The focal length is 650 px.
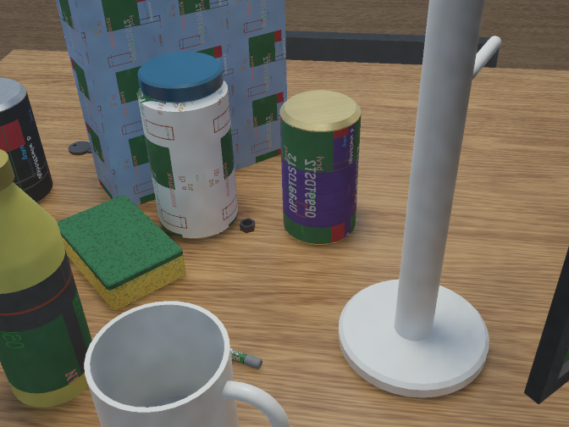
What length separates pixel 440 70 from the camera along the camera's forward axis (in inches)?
13.51

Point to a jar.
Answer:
(189,142)

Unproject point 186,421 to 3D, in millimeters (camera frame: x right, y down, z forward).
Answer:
(-52, 110, 344)

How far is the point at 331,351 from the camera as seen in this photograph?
479 mm

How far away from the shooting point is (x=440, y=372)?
44.3cm

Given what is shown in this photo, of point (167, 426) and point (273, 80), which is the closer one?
point (167, 426)

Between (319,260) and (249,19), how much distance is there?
9.02 inches

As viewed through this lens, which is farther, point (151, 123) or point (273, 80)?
point (273, 80)

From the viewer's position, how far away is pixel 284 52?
634mm

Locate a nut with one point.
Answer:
[247, 225]

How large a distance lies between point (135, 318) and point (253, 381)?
0.109 m

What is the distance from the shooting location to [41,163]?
625 millimetres

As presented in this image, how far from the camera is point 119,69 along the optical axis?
1.806 feet

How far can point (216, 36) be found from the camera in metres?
0.585

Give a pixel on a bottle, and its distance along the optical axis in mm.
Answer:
[20,281], 381 mm

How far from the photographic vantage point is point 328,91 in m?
0.547

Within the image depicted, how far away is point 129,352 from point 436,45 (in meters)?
0.255

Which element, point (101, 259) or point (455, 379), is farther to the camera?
point (101, 259)

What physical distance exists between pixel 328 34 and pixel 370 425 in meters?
1.664

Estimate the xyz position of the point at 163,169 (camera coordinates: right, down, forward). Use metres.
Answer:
(-0.100, -0.037, 0.542)
